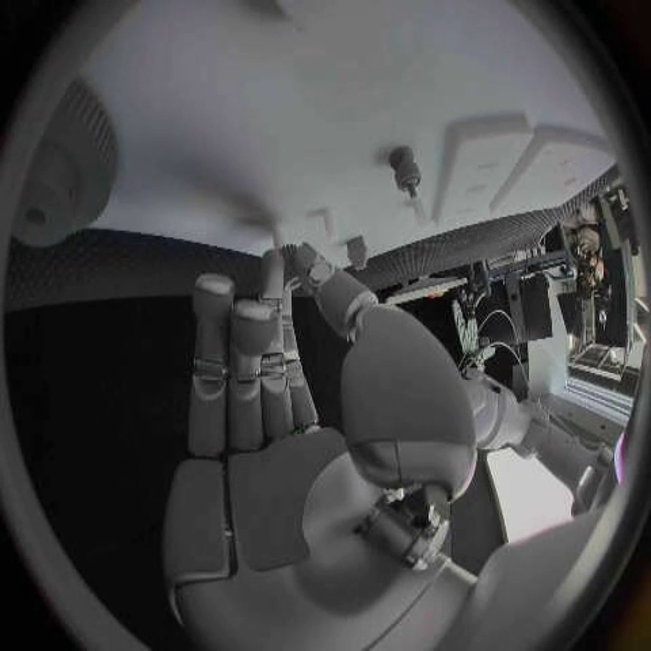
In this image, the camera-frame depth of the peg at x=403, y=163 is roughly 0.072 m.
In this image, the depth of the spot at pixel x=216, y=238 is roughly 0.111 m.
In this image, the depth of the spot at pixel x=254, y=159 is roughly 0.065 m.
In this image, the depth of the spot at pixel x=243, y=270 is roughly 0.189 m.
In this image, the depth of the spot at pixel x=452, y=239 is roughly 0.236 m.
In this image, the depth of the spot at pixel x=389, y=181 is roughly 0.096 m.
